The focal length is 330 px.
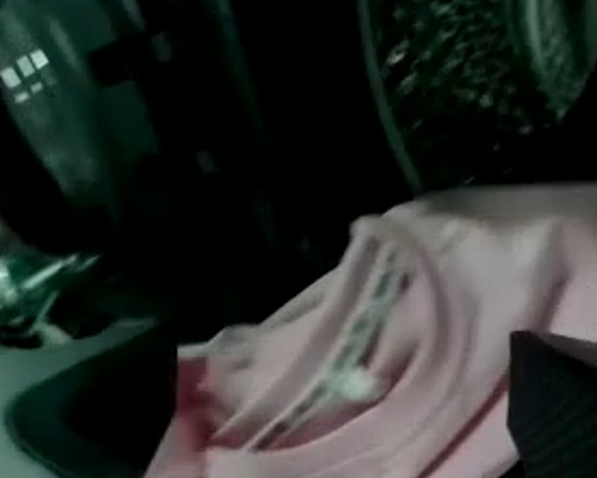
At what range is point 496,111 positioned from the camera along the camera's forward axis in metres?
0.362

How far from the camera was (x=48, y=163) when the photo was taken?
0.218 m

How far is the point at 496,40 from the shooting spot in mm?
334

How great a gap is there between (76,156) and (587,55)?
56.9 centimetres

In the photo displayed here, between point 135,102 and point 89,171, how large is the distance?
0.075 m

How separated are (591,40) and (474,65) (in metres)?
0.165

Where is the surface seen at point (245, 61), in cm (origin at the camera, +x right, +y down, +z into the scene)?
(-2.9, -8.8, 14.9)

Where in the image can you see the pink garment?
(453, 325)

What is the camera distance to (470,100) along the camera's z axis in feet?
1.128

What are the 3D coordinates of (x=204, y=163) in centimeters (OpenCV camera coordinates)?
(-6.5, -5.0, 21.9)

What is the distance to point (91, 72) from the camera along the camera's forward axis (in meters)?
0.181

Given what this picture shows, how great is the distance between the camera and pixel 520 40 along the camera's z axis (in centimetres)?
34.5

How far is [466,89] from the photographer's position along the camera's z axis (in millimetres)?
337

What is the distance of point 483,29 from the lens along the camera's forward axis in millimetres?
319
